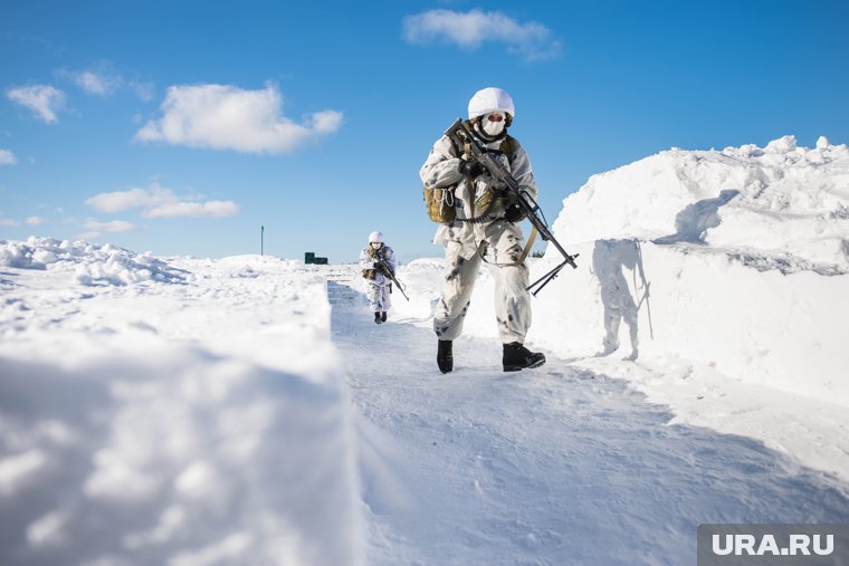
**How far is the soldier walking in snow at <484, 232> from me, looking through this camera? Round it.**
348 cm

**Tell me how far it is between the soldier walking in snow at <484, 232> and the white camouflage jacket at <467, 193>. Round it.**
27 cm

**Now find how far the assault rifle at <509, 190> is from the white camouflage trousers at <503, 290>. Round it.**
62 cm

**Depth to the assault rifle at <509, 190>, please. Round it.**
340 cm

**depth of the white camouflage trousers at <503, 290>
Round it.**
341 cm

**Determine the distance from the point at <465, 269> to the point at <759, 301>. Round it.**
164 cm

